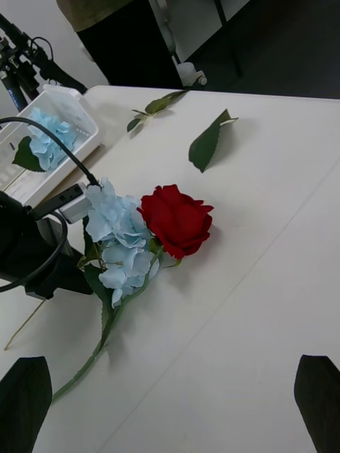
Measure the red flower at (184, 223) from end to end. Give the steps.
Physical span ≈ 8.3 cm
Endpoints: (157, 186), (200, 244)
Span in the image = √((200 − 157)² + (244 − 186)²) = 72 px
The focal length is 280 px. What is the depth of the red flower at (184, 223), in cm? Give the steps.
Distance = focal length × physical span / span in the image = 280 × 8.3 / 72 = 32.3 cm
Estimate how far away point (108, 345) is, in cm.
31.9
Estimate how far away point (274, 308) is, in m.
0.253
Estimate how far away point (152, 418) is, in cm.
25.0
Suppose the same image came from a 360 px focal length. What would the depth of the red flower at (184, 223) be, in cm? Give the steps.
Distance = focal length × physical span / span in the image = 360 × 8.3 / 72 = 41.5 cm
